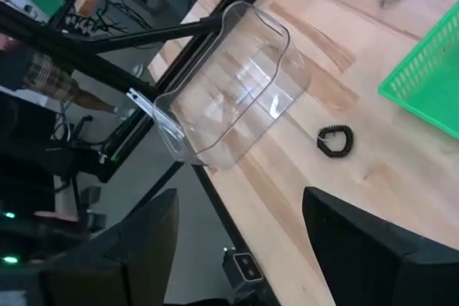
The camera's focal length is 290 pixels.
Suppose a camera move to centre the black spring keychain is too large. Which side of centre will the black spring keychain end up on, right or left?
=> left
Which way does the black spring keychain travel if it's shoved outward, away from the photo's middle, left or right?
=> right
